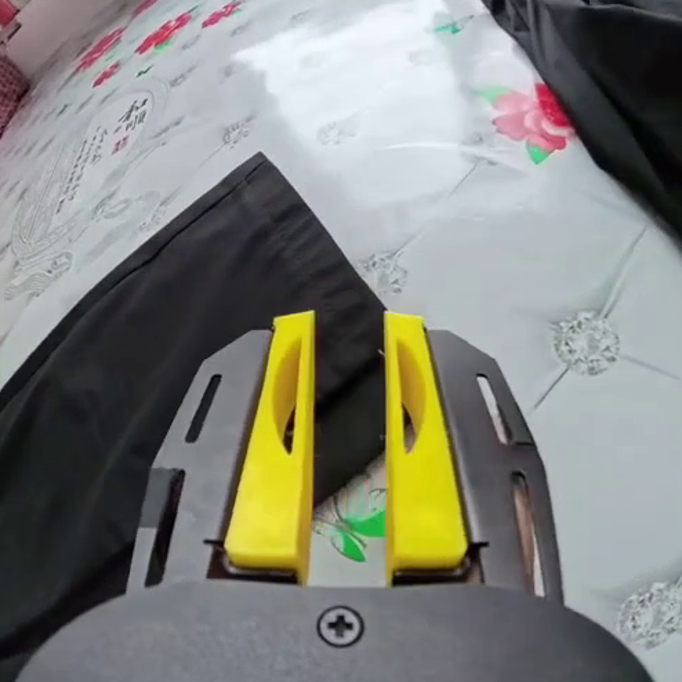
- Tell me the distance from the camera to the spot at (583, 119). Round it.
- 8 inches
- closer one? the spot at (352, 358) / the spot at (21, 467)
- the spot at (352, 358)
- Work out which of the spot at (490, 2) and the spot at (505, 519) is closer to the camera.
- the spot at (505, 519)
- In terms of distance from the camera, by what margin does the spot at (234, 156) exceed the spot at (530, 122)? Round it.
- 4 inches
